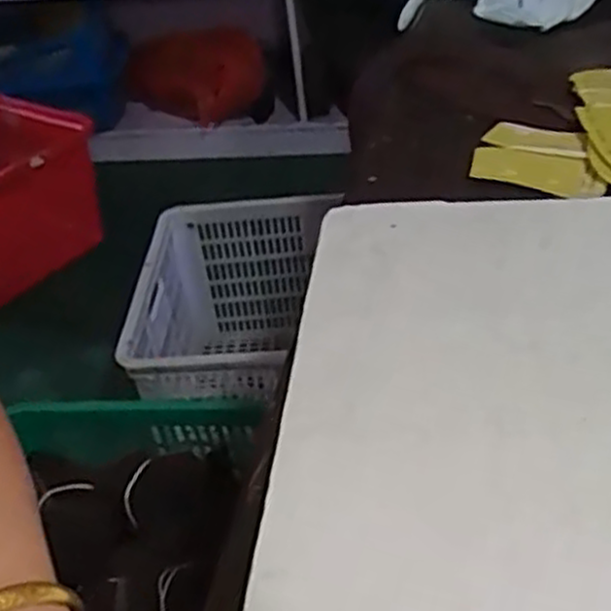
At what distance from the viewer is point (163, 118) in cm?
230.1

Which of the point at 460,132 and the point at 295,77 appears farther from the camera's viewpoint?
the point at 295,77

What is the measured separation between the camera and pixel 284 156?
7.342ft

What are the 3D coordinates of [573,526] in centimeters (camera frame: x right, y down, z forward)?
(10.0, 8.2, 29.1)

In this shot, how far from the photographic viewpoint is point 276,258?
147.4 cm

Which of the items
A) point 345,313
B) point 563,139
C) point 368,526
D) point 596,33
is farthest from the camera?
point 596,33

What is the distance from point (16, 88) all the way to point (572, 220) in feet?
7.088

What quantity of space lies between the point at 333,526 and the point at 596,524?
9.8 cm

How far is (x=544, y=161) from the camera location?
50.1 centimetres

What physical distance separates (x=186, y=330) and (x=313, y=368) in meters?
1.151

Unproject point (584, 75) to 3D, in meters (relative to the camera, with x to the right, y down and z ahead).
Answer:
(0.212, -0.175, 0.579)

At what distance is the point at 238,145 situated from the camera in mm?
2246

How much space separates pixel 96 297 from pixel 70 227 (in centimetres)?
19.0

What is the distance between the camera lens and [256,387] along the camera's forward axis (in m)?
1.111

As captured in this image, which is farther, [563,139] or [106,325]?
[106,325]

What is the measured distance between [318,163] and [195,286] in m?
0.837

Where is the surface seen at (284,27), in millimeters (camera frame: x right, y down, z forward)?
(-60, -771, 2128)

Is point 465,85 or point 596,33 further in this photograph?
point 596,33

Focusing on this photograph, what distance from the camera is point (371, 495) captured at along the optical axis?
0.313 metres

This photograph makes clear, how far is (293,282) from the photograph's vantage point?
151.6 cm

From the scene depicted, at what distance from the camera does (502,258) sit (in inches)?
16.50

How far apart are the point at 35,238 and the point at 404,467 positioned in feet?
5.217

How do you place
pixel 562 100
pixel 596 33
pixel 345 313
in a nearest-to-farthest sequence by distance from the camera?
pixel 345 313, pixel 562 100, pixel 596 33
